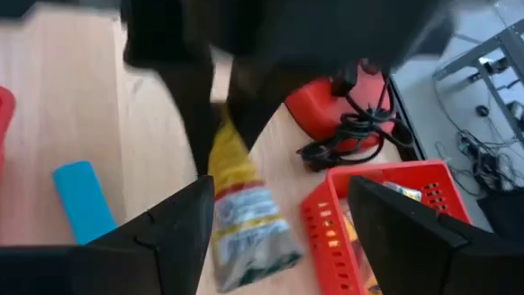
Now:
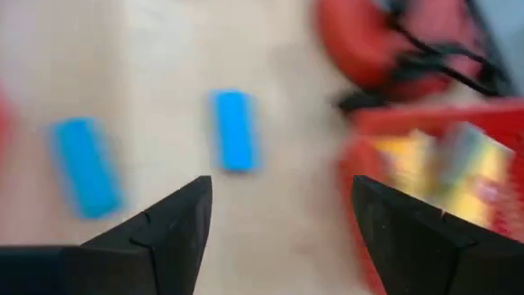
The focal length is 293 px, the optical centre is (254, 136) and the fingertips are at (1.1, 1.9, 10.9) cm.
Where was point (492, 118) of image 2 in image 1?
[410, 172]
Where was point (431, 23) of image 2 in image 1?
[368, 95]
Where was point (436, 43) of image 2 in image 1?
[371, 111]
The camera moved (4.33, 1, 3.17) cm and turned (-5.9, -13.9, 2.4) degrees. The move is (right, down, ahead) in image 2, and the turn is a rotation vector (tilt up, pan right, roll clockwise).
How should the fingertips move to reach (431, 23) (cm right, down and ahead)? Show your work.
Match in image 1: (368, 95)
Lens distortion: small
Without the rotation = (368, 95) rotated by (5.9, 13.9, -2.4) degrees = (461, 48)
Disparity in x = 461 - 431 = 30 px
Pixels from centre = 461 - 254 = 207 px
Depth = (focal length · move right - pixels from centre · move ahead) / disparity = (293 · 4.33 - 207 · 3.17) / 30 = (1268.69 - 656.19) / 30 = 612.5 / 30 = 20.4 cm
Right of the camera ≈ 12.5 cm
Down from the camera ≈ -7.9 cm
Offset = (right, down, depth) - fingertips = (12.5, -7.9, 20.4) - (1.1, 1.9, 10.9) = (11.4, -9.8, 9.5) cm
Between the fingers? no
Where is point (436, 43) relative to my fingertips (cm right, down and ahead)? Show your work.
Match in image 1: (371, 111)
Lens distortion: small
Without the rotation = (371, 111) rotated by (5.9, 13.9, -2.4) degrees = (465, 67)
Disparity in x = 465 - 436 = 29 px
Pixels from centre = 465 - 254 = 211 px
Depth = (focal length · move right - pixels from centre · move ahead) / disparity = (293 · 4.33 - 211 · 3.17) / 29 = (1268.69 - 668.87) / 29 = 599.82 / 29 = 20.7 cm
Right of the camera = (x - centre x) · depth / focal length = (436 - 254) · 20.7 / 293 = 12.9 cm
Down from the camera = (y - centre y) · depth / focal length = (43 - 136) · 20.7 / 293 = -6.6 cm
Offset = (right, down, depth) - fingertips = (12.9, -6.6, 20.7) - (1.1, 1.9, 10.9) = (11.8, -8.5, 9.8) cm
Between the fingers? no
